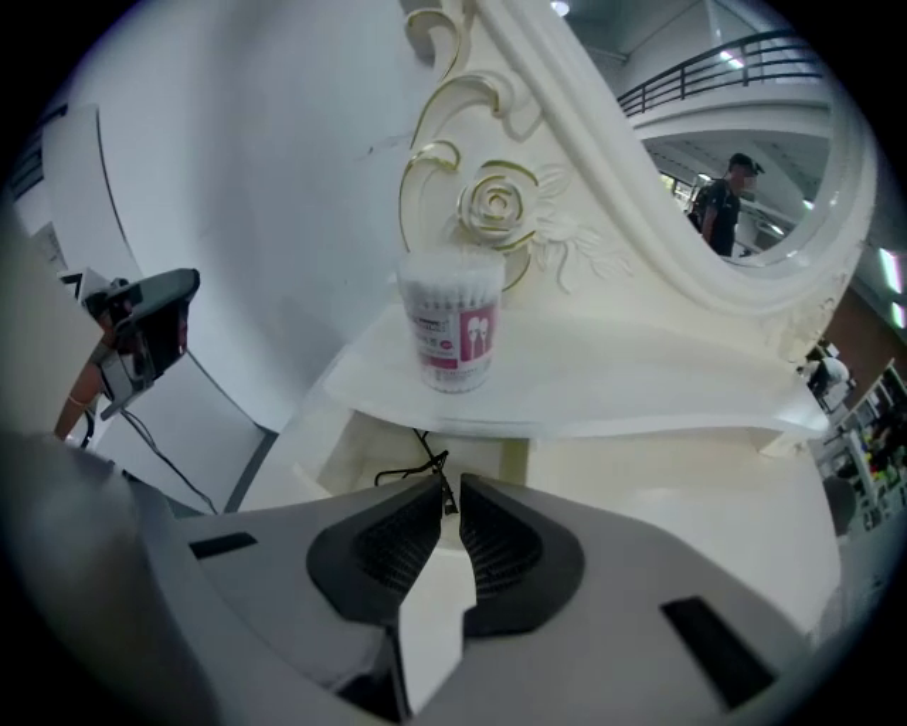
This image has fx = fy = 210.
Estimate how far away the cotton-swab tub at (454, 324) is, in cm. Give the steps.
True size ≈ 4.6 cm
Opposite edges: (408, 319), (496, 319)
Apparent size = 496 - 408 = 88 px
Distance from the camera = focal length × true size / apparent size = 210 × 4.6 / 88 = 11.0 cm
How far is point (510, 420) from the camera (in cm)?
12.4
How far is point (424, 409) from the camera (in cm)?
13.4
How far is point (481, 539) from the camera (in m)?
0.080
